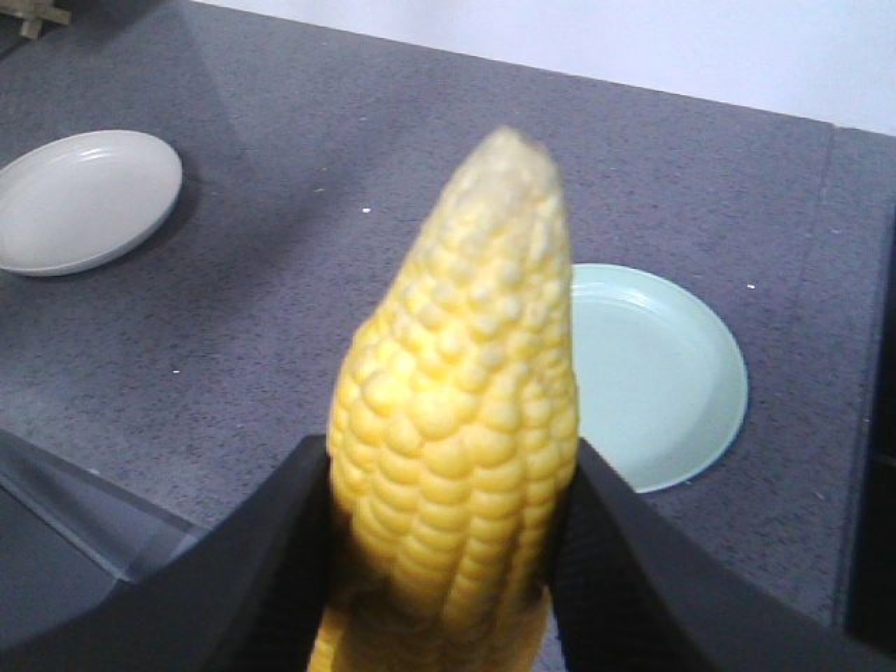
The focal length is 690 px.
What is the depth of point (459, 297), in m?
0.09
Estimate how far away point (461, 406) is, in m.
0.09
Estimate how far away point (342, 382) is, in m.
0.10
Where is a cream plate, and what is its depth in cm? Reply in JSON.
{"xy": [661, 371], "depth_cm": 51.5}
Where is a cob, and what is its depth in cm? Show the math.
Position in the image: (452, 433)
Endpoints: (335, 393), (578, 413)
Size in the image = √((578 − 335)² + (413 − 393)²) = 244 px
Physical size ≈ 3.6 cm
Distance from the camera = focal length × physical size ÷ size in the image = 690 × 3.6 ÷ 244 = 10.2 cm
